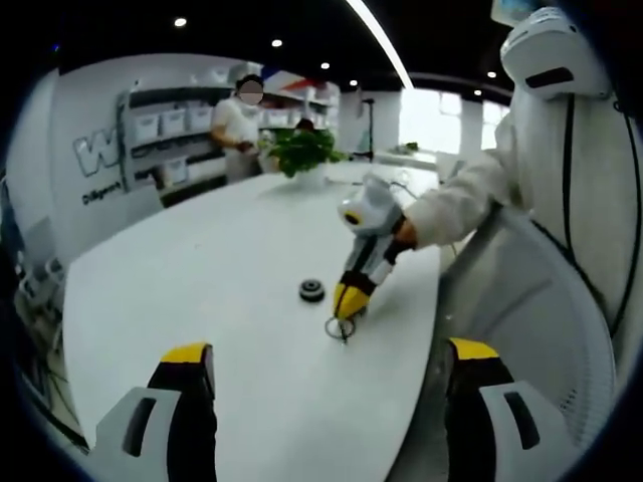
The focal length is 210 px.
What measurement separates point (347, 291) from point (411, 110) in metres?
5.544

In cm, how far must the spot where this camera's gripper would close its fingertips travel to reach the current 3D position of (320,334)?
18.2

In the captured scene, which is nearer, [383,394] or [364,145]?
[383,394]

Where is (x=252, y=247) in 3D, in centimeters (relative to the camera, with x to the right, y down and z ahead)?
(-18.1, 0.2, 50.6)

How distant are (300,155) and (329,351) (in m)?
0.833

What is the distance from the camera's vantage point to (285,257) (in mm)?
466

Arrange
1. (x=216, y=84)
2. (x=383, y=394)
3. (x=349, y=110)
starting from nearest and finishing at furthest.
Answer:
(x=383, y=394), (x=216, y=84), (x=349, y=110)

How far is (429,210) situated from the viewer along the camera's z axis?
295 millimetres

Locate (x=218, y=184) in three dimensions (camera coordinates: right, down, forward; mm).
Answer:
(-1499, -873, 2626)

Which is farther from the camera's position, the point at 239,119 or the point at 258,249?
the point at 239,119

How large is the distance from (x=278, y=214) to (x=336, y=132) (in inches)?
179.70

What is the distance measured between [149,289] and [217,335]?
23.8 centimetres

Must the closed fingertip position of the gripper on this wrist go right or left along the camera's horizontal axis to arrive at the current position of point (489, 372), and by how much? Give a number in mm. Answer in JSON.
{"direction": "right", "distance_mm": 68}

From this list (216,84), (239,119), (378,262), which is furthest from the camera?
(216,84)

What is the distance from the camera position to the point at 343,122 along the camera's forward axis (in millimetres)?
4776

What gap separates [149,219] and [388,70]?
523.8 cm

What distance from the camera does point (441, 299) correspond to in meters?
0.380

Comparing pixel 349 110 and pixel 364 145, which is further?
pixel 349 110

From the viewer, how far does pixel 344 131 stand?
4.860 m

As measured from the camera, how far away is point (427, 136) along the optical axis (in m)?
4.242

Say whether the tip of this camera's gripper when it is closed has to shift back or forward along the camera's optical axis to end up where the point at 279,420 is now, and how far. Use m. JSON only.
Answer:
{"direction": "forward", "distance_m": 0.056}

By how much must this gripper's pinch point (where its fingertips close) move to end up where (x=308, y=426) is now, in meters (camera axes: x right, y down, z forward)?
(-0.022, 0.131, 0.051)

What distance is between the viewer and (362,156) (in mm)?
2109

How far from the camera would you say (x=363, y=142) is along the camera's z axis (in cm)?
205.5

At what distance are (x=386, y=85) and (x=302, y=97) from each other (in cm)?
272.2

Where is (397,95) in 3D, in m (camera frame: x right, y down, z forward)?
(1.771, -3.759, 4.141)

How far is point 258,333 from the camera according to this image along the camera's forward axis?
281 mm
